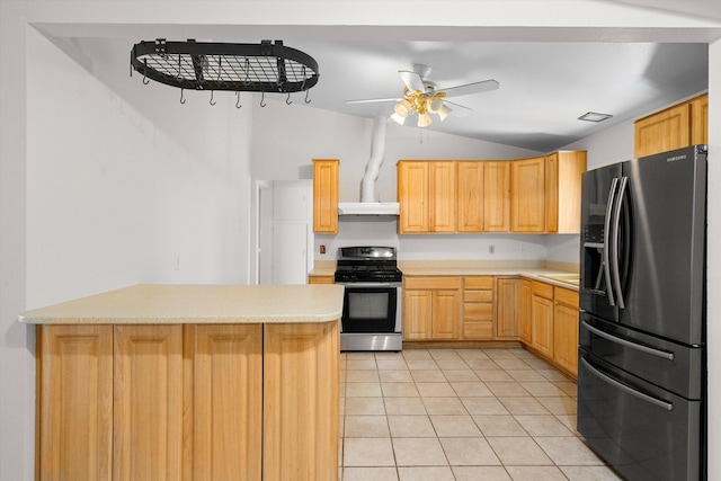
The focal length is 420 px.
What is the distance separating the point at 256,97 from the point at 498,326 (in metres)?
3.99

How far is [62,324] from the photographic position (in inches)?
67.4

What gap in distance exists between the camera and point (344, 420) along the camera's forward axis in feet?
9.58

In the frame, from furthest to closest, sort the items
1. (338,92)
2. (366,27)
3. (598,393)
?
1. (338,92)
2. (598,393)
3. (366,27)

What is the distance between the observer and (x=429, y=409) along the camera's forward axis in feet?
10.2

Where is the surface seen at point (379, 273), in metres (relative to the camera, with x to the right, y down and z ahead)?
(0.21, 0.36, 4.67)

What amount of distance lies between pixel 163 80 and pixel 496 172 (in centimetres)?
380

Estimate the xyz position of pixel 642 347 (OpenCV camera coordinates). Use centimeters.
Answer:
(137, 52, 205)

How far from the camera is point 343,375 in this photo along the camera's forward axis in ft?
12.7

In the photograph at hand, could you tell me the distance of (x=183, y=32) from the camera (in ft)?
5.73

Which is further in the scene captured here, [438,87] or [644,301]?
[438,87]

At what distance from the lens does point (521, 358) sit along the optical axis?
442 cm

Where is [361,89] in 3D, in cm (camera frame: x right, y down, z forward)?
(1, -149, 417)

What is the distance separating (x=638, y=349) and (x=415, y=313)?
2714 millimetres

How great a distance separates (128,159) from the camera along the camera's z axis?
2.41 metres

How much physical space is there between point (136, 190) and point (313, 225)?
2.54 metres

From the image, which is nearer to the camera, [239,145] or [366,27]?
[366,27]

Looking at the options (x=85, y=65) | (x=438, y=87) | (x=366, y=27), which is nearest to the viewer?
(x=366, y=27)

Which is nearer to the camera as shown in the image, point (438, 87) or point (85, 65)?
point (85, 65)

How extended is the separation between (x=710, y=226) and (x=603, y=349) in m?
0.89

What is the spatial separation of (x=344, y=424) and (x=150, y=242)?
1.75m

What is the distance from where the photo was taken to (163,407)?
5.76 ft

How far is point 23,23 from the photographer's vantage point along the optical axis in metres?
1.67
